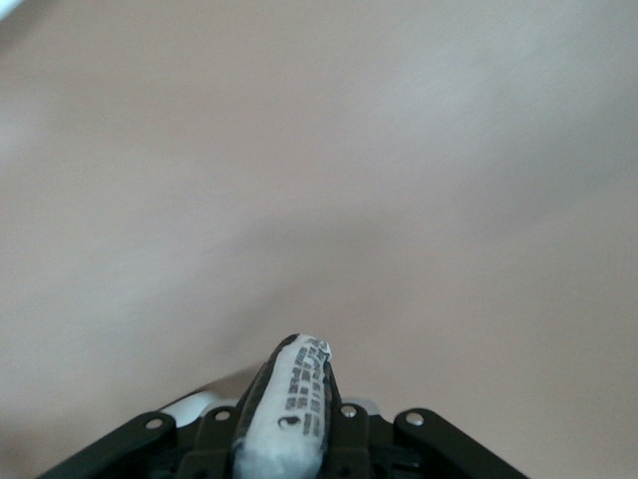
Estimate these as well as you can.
Along the viewing direction, how far away is pixel (x=521, y=349), in centimeters? Reply in plain English. Answer: It's about 35.9 centimeters away.
Of pixel (x=336, y=271) and pixel (x=59, y=361), which lies nearer to the camera? Reply in plain English. Answer: Pixel (x=336, y=271) is in front.
Give the depth of pixel (x=120, y=201) relative to the camera. Report lengths in centimeters. Reply in plain English. Answer: Roughly 38.1 centimeters.
Quick sanity check: pixel (x=13, y=234) more than 20 centimeters out from the camera? Answer: Yes.
Let me know whether pixel (x=240, y=248) is farther from the camera than 20 centimeters. Answer: Yes.
What's the distance to pixel (x=478, y=329) from the camera position, in centimeters? Reply in plain English. Answer: Looks like 36.1 centimeters.
